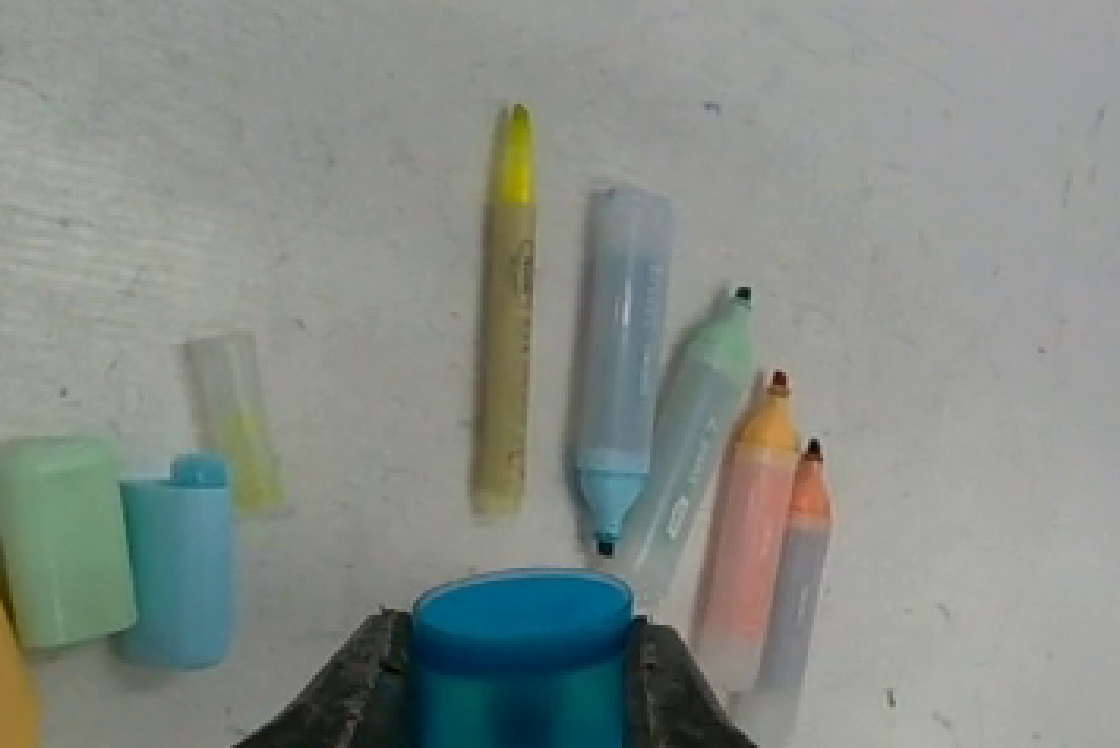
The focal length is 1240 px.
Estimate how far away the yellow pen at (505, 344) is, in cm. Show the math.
Real size ~ 10.5 cm
Opposite edges: (498, 513), (516, 110)
Size in pixels = sqrt((516 - 498)**2 + (513 - 110)**2) = 403 px
Depth = focal length * real size / size in pixels = 1240 * 10.5 / 403 = 32.3 cm
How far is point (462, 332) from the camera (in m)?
0.323
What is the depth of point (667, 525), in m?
0.362
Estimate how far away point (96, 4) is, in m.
0.252
